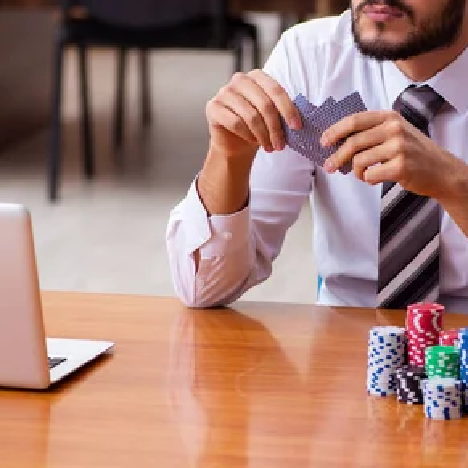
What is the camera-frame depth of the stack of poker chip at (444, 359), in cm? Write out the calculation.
Edges: (424, 361), (459, 361)
True size parallel to the image plane ≈ 5.0 cm
Size in the image = 459 - 424 = 35 px
Focal length ≈ 2520 px
Depth = focal length × true size / size in the image = 2520 × 5.0 / 35 = 360.0 cm
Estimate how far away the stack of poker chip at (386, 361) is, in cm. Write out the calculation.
Edges: (387, 325), (384, 396)
True size parallel to the image plane ≈ 10.3 cm
Size in the image = √((387 - 384)² + (396 - 325)²) = 71 px
Depth = focal length × true size / size in the image = 2520 × 10.3 / 71 = 365.6 cm
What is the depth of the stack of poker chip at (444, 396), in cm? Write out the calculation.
Edges: (440, 377), (440, 420)
True size parallel to the image plane ≈ 6.0 cm
Size in the image = 420 - 377 = 43 px
Depth = focal length × true size / size in the image = 2520 × 6.0 / 43 = 351.6 cm
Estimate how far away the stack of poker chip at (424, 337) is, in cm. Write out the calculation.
Edges: (427, 302), (421, 367)
True size parallel to the image plane ≈ 9.5 cm
Size in the image = √((427 - 421)² + (367 - 302)²) = 65 px
Depth = focal length × true size / size in the image = 2520 × 9.5 / 65 = 368.3 cm
